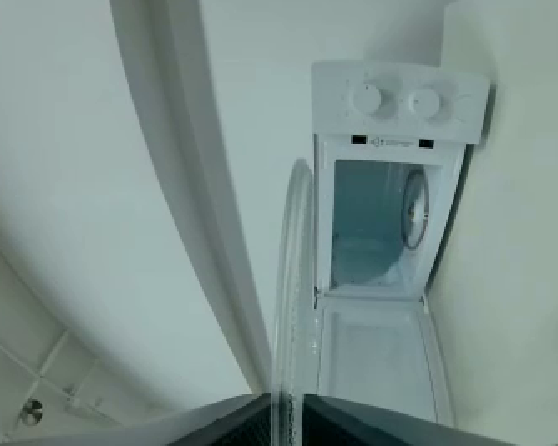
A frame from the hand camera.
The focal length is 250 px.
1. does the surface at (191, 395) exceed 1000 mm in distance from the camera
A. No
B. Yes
B
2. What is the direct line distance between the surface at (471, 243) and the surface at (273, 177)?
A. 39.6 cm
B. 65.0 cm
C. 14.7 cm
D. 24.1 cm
B
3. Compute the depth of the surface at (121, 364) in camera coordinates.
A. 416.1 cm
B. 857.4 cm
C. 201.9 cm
C
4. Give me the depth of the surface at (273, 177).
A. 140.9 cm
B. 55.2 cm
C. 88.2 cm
C
